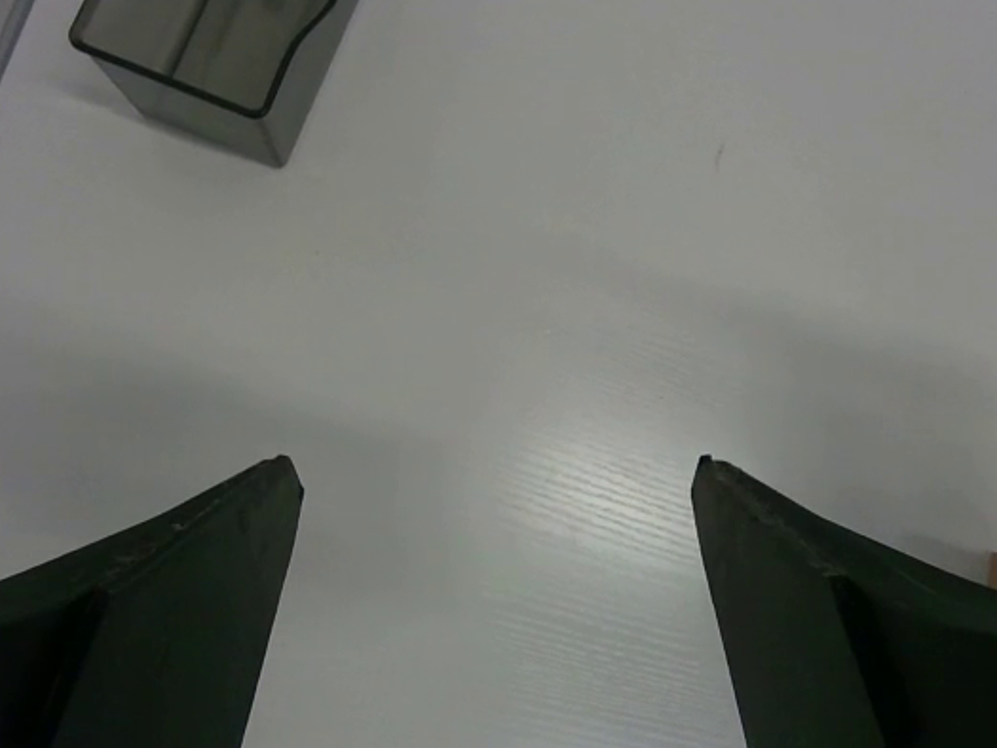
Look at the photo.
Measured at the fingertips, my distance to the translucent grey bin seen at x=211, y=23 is 12.5 in.
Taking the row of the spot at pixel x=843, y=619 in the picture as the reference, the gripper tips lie above it.
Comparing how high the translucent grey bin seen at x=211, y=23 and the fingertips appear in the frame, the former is higher.
